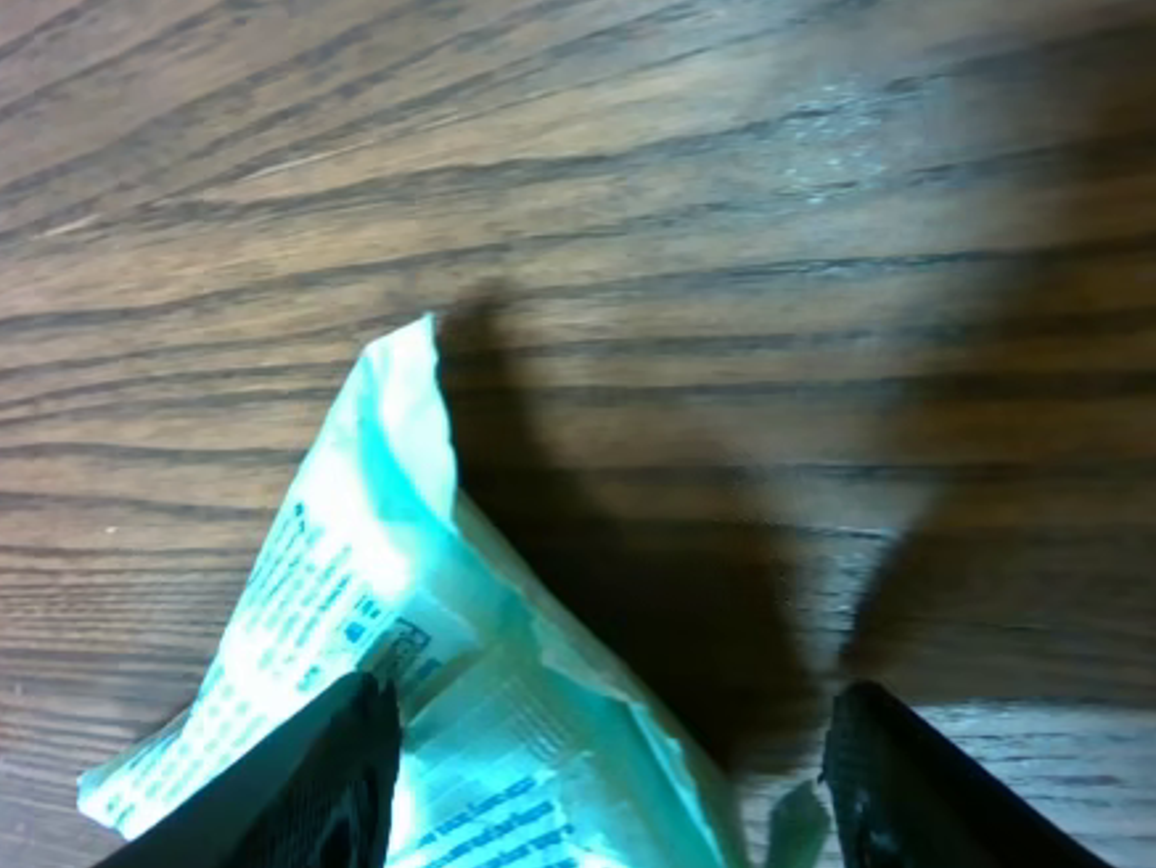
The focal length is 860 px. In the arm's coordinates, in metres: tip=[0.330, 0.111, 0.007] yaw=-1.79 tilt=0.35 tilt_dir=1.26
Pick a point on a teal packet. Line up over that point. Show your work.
Teal packet: at (559, 784)
Spot straight below the gripper: (617, 721)
Offset right in the image ~ -0.005 m
Offset up in the image ~ -0.006 m
Image right, in the arm's axes = (cos(yaw), sin(yaw)) = (cos(-1.79), sin(-1.79)) = (-0.217, -0.976)
Image up, in the arm's axes = (-sin(yaw), cos(yaw)) = (0.976, -0.217)
Move = offset right * image right + offset up * image up = -0.005 * (-0.217, -0.976) + (-0.006) * (0.976, -0.217) = (-0.005, 0.006) m
New position = tip + move = (0.330, 0.111) + (-0.005, 0.006) = (0.325, 0.117) m
Distance to move = sqrt((-0.005)**2 + 0.006**2) = 0.008 m
Lined up to begin with (within 0.02 m)? 0.008 < 0.02, so yes
